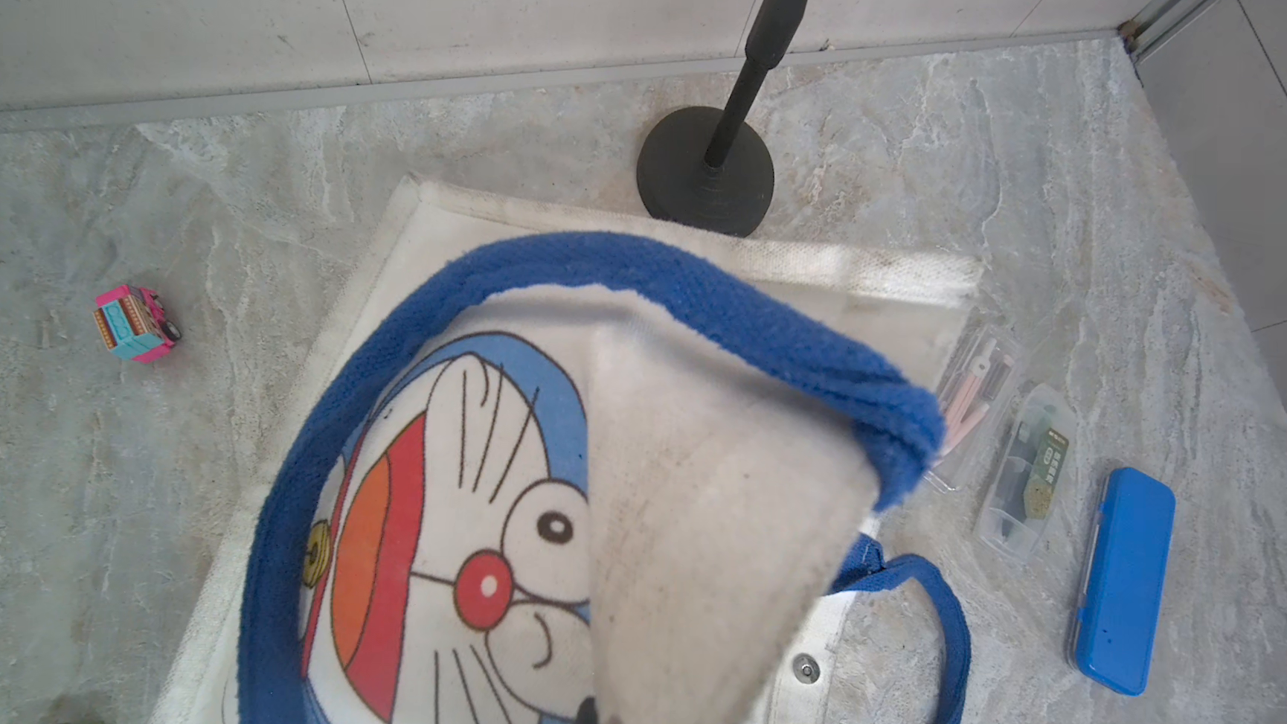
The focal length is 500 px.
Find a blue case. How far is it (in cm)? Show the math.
Pixel: (1125, 580)
Opposite edges: (1105, 686), (1139, 470)
Apparent size = sqrt((1139 - 1105)**2 + (686 - 470)**2) = 219 px
Physical size ~ 15.7 cm
Distance = focal length * physical size / apparent size = 500 * 15.7 / 219 = 35.8 cm
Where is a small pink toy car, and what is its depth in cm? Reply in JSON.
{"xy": [136, 323], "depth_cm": 30.5}
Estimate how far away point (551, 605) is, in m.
0.119
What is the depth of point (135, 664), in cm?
29.6
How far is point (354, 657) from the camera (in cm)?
12.8
